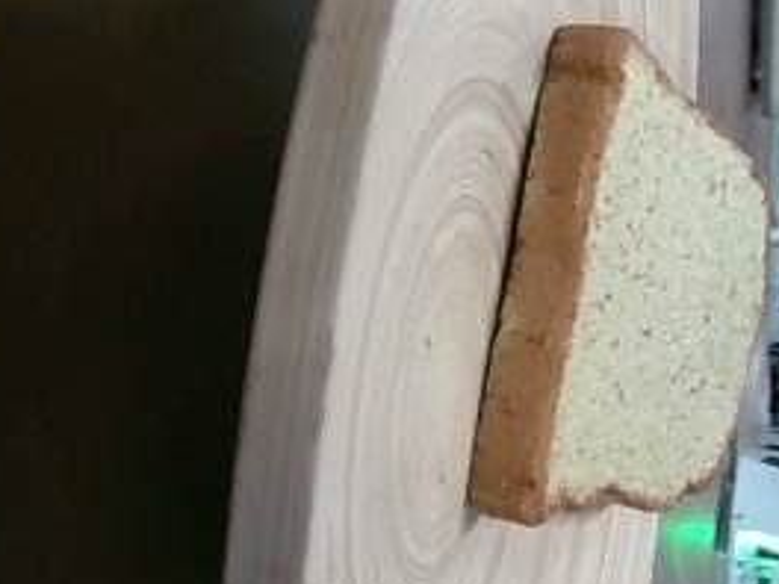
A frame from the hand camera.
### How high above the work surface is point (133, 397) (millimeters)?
About 0 mm

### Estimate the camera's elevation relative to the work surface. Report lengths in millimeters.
About 103 mm

